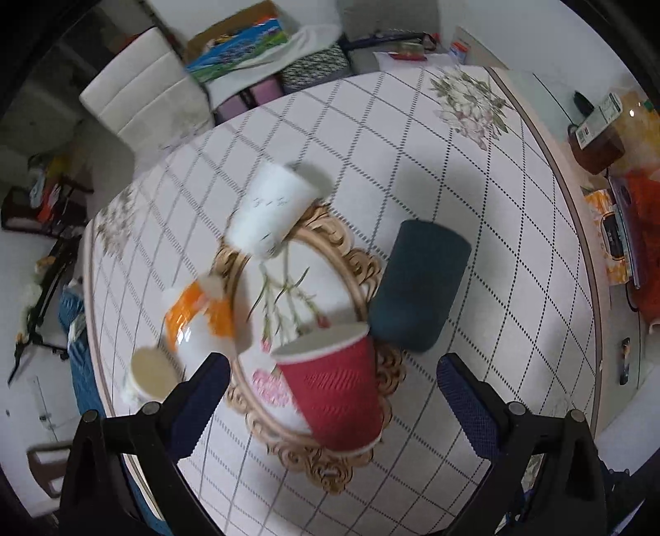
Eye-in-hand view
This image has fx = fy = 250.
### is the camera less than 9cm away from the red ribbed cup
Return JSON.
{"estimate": false}

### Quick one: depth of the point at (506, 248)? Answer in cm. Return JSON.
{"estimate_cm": 23.6}

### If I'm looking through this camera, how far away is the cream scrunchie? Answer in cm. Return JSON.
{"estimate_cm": null}

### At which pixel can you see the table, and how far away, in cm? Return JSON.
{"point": [474, 264], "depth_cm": 24.1}

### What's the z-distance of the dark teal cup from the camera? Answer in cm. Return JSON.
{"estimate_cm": 19.4}

